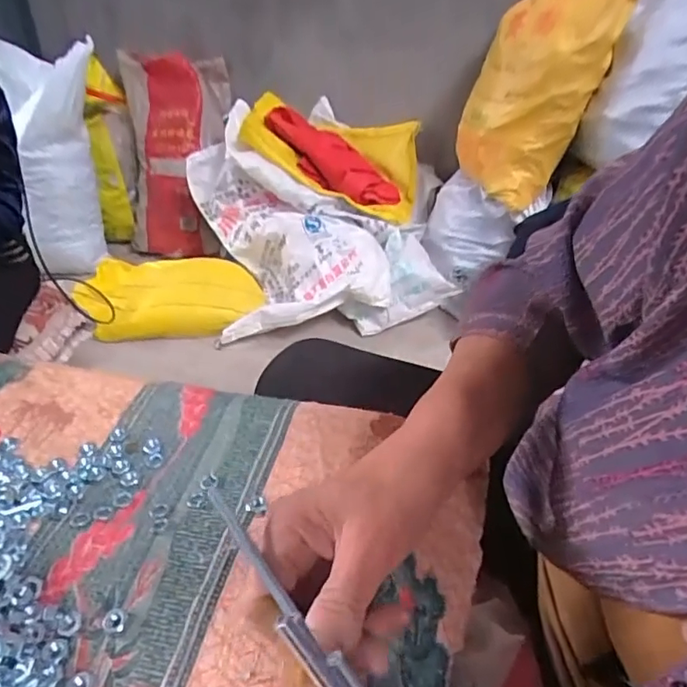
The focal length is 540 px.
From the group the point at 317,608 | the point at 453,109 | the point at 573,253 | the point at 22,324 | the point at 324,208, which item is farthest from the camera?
the point at 453,109

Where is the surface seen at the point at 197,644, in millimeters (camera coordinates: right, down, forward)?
(-79, 162, 281)

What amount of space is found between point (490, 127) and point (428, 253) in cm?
38.2

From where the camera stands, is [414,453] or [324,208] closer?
[414,453]

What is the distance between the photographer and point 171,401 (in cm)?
44.7

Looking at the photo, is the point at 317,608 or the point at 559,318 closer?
the point at 317,608

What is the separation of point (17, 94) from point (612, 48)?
5.631 ft

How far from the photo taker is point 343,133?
183.2cm

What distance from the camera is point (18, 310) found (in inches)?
38.72

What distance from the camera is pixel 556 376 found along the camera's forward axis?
15.04 inches

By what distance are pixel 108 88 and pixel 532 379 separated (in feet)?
5.90

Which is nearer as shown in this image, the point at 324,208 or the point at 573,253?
the point at 573,253

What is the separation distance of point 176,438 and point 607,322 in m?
0.31

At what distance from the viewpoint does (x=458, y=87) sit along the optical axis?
252.6 centimetres

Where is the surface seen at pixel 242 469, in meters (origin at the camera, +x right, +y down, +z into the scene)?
(-0.073, 0.091, 0.385)

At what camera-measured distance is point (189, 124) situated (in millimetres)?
1785

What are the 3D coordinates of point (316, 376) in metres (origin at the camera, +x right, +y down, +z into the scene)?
(-0.029, 0.036, 0.572)

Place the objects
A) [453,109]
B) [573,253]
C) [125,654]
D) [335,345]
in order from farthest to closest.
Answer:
[453,109] → [335,345] → [573,253] → [125,654]

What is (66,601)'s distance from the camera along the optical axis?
11.95 inches

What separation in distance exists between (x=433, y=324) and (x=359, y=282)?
324 millimetres

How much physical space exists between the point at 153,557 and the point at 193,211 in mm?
1665

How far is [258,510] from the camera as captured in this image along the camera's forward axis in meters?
0.35

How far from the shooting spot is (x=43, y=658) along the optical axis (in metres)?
0.27
